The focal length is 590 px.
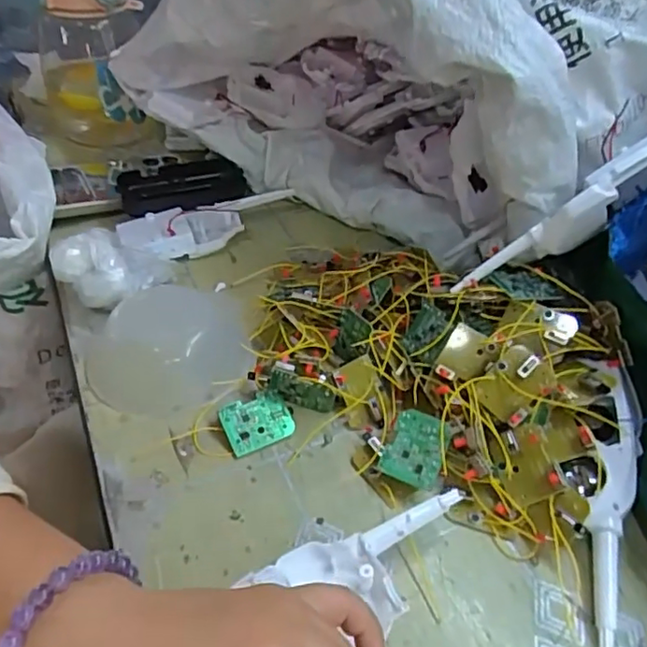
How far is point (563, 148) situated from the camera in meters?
0.351

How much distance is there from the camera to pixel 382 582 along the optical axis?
29.2 cm

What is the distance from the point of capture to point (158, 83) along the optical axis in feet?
1.795

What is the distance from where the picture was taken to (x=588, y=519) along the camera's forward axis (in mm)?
318

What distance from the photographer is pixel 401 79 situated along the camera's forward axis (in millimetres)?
626

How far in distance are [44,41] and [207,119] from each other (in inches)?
10.18

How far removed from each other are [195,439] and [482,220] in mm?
278

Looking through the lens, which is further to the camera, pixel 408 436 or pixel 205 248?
pixel 205 248

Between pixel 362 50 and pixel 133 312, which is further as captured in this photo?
pixel 362 50

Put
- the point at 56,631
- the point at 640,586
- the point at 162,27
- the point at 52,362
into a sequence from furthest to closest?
the point at 52,362 → the point at 162,27 → the point at 640,586 → the point at 56,631

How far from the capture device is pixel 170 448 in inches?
14.12

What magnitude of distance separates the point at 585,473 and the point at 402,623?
0.445ft

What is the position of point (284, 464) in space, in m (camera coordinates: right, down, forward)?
(-0.024, 0.086, 0.361)

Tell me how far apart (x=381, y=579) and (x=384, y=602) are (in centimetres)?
1.1

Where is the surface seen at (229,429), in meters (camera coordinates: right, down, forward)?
(-0.058, 0.066, 0.366)

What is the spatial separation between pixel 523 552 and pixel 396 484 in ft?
0.256

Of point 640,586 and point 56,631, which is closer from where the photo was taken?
point 56,631

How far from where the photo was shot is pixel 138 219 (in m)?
0.507

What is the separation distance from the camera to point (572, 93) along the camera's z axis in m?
0.349

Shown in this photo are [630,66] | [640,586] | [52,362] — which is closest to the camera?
[640,586]

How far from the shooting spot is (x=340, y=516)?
1.105ft

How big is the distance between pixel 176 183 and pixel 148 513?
0.327m

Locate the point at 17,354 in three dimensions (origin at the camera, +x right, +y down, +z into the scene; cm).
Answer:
(-27.7, 2.8, 53.4)
